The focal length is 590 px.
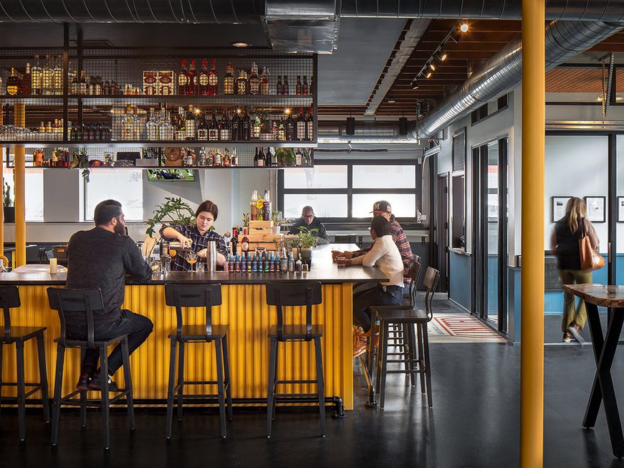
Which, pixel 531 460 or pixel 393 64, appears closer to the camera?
pixel 531 460

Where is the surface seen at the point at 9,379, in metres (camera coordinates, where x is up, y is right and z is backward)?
(-1.16, -2.40, -4.78)

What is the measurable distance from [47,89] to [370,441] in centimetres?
442

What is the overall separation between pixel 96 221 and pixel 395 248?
263cm

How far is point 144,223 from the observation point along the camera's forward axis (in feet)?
37.4

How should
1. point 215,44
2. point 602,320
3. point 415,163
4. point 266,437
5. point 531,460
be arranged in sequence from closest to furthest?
point 531,460 → point 266,437 → point 215,44 → point 602,320 → point 415,163

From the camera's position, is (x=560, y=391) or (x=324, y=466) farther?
(x=560, y=391)

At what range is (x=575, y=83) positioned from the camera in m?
6.85

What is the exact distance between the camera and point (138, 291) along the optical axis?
4727 mm

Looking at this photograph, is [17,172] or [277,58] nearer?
[277,58]

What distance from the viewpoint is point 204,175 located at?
11400 millimetres

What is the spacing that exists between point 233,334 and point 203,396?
1.84 ft

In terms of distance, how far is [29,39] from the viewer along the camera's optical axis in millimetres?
6176

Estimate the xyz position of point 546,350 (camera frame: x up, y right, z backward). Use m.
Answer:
(-1.33, 2.67, -6.71)

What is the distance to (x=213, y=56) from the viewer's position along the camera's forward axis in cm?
571

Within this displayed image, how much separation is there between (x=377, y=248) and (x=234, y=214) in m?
6.61

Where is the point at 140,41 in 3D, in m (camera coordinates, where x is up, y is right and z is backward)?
(2.00, -1.78, -6.21)

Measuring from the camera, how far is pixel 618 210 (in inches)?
280

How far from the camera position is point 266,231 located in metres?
6.90

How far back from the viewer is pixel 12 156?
434 inches

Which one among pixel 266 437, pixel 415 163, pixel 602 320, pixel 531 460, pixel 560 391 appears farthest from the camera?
pixel 415 163

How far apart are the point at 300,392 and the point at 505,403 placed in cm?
168

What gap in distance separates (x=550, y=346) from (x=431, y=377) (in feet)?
6.63
